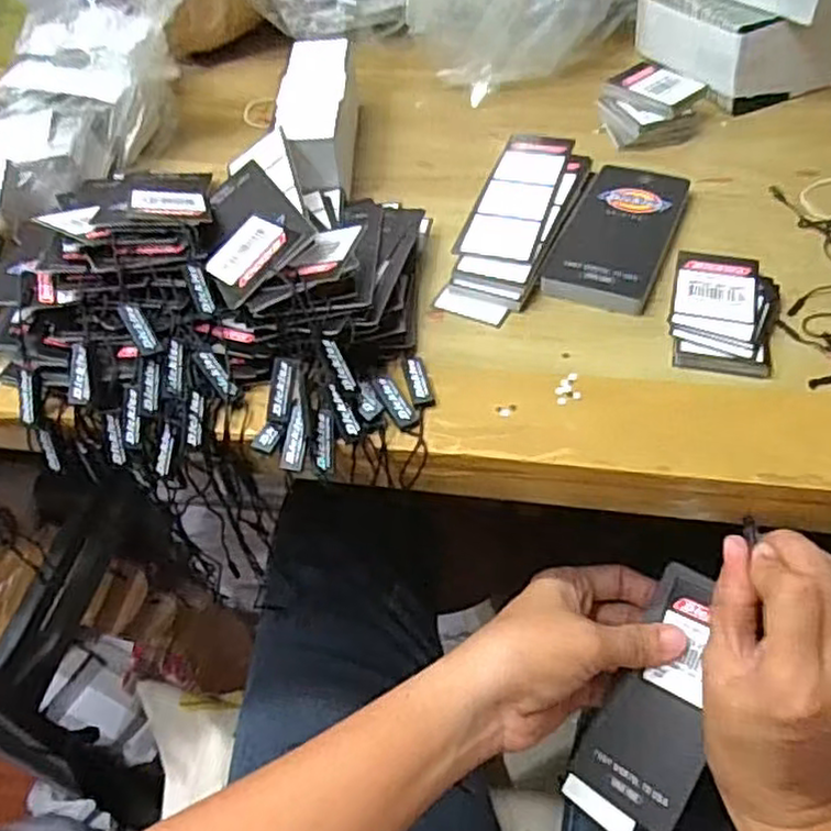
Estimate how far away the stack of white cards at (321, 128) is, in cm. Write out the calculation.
Endpoints: (322, 39), (310, 192)
Physical size ~ 9.2 cm
Apparent size = sqrt((322 - 310)**2 + (192 - 39)**2) = 153 px
Focal length ~ 760 px
Distance from the camera = focal length * physical size / apparent size = 760 * 9.2 / 153 = 45.7 cm
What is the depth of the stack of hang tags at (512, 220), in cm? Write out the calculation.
Endpoints: (559, 137), (469, 320)
Physical size ~ 10.8 cm
Apparent size = sqrt((559 - 469)**2 + (320 - 137)**2) = 204 px
Distance from the camera = focal length * physical size / apparent size = 760 * 10.8 / 204 = 40.2 cm
